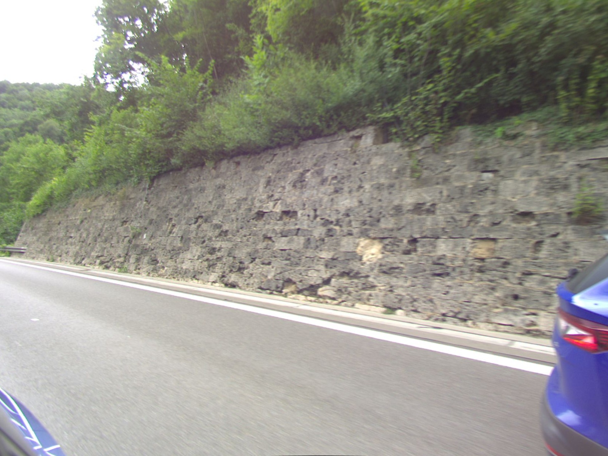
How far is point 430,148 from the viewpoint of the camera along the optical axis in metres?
7.41

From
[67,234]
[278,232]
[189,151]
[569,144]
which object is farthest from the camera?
[67,234]

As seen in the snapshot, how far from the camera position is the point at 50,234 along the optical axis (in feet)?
78.2

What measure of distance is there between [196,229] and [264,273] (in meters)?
4.11

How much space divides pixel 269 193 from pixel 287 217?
1.13 metres

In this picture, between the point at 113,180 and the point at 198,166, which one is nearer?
the point at 198,166

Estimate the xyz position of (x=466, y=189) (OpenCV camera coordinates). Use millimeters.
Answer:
(2875, -666, 6586)

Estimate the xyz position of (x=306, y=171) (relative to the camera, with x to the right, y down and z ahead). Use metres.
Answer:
(0.08, -1.41, 9.75)

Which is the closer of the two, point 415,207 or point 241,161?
point 415,207

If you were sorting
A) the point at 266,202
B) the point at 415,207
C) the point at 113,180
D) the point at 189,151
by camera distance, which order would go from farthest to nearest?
the point at 113,180
the point at 189,151
the point at 266,202
the point at 415,207

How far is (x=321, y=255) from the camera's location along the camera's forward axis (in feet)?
27.3

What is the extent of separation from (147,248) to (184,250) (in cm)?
269

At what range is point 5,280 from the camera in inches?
531

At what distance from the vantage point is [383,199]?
7.73 metres

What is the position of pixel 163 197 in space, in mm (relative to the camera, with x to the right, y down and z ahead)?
(-5516, -1189, 15201)

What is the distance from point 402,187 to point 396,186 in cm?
13

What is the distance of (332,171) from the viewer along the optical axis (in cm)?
907

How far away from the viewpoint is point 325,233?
27.9ft

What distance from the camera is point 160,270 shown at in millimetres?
13068

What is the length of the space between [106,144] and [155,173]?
10.4 meters

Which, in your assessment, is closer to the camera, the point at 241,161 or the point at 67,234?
the point at 241,161

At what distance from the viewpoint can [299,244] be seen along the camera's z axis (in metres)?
8.92

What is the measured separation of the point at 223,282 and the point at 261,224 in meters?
1.90
